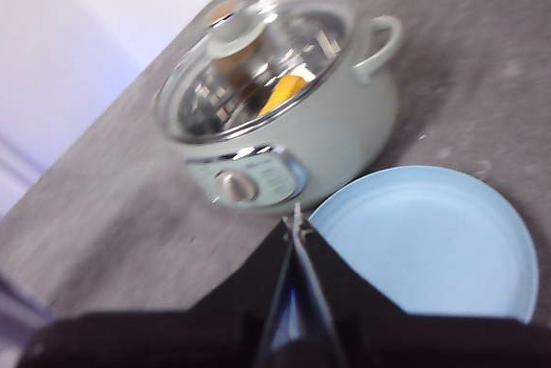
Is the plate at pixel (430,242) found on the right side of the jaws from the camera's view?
yes
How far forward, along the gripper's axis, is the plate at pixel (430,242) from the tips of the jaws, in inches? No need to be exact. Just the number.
8
